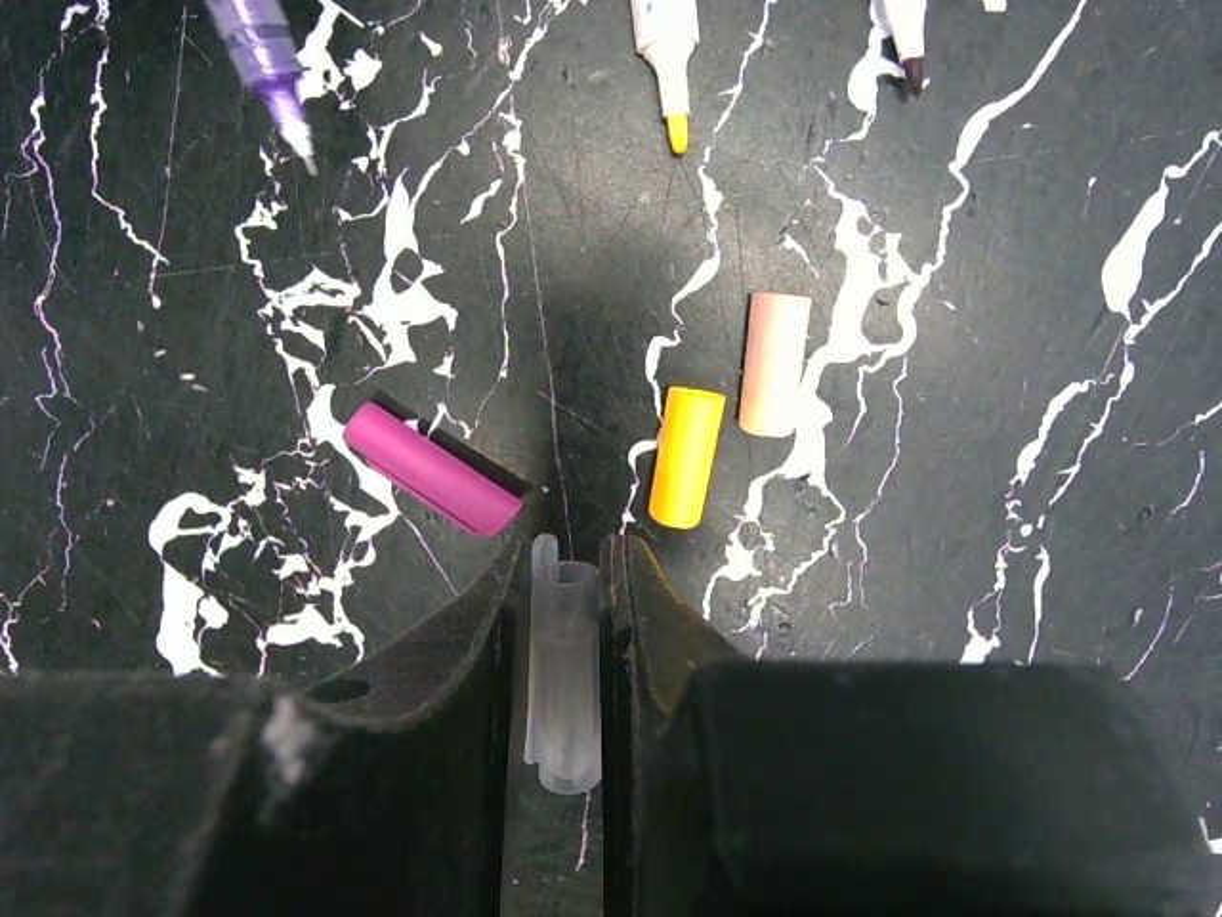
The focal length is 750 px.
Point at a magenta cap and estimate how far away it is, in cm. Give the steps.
Position in the image: (440, 478)
Edge pixels: (349, 420), (507, 523)
Size in pixels = sqrt((507 - 349)^2 + (523 - 420)^2) = 189 px
Actual size ≈ 4.1 cm
Distance = focal length * actual size / size in pixels = 750 * 4.1 / 189 = 16.3 cm
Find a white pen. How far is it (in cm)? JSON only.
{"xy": [905, 33], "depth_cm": 14.7}
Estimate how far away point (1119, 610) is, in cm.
18.2
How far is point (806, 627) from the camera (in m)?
0.185
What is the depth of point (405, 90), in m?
0.157
